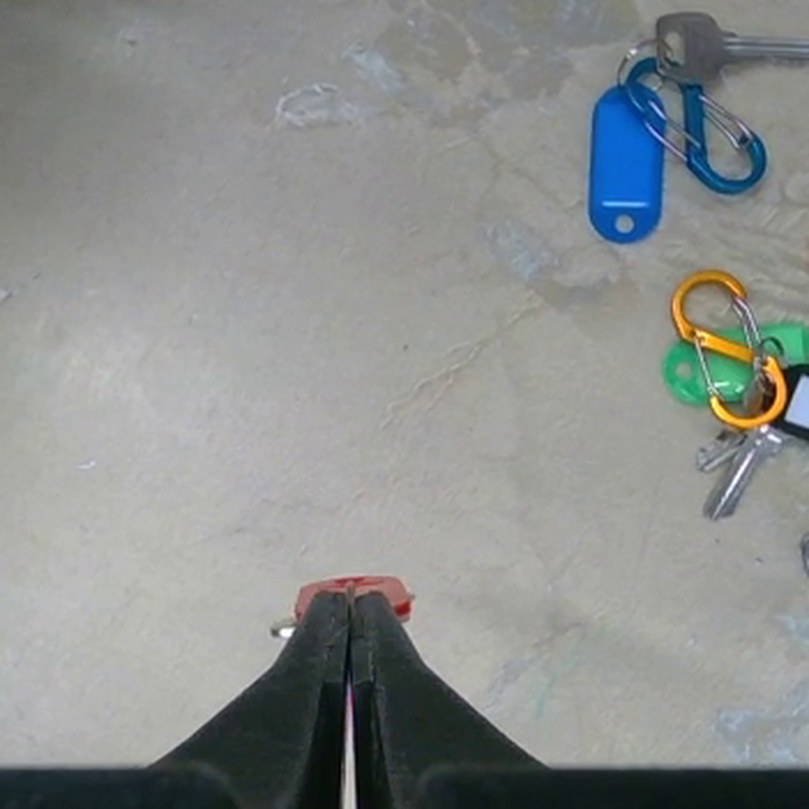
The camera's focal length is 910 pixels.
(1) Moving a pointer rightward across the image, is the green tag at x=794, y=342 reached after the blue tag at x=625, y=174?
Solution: Yes
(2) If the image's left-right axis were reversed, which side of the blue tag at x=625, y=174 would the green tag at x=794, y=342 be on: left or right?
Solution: Left
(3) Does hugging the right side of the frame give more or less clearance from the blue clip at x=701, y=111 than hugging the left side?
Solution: Less
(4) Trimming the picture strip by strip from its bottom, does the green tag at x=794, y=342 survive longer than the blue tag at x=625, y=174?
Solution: No
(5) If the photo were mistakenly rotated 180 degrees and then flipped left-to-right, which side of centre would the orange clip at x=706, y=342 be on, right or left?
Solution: Right
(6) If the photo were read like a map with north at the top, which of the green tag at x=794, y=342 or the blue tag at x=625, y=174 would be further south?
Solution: The green tag
